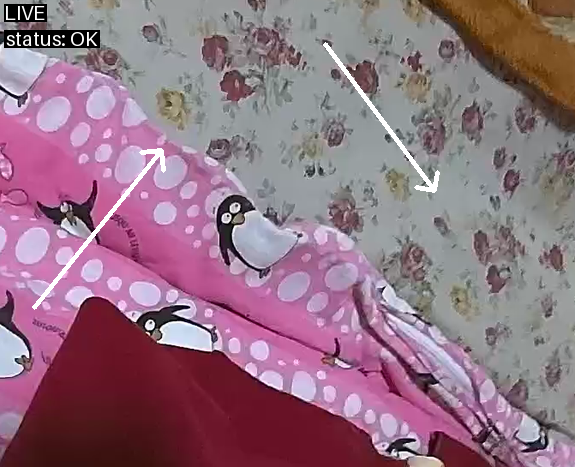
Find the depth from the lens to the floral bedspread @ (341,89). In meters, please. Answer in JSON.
{"value_m": 0.382}
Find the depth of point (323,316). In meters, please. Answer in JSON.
{"value_m": 0.352}
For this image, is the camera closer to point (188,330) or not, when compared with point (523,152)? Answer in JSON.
{"value": true}
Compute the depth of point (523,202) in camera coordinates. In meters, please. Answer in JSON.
{"value_m": 0.460}
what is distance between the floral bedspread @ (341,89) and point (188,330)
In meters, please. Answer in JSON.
{"value_m": 0.207}
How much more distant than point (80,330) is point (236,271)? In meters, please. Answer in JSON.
{"value_m": 0.113}
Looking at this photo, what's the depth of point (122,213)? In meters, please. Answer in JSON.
{"value_m": 0.311}
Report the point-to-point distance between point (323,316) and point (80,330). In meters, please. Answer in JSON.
{"value_m": 0.180}
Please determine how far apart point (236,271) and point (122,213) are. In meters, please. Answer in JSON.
{"value_m": 0.078}
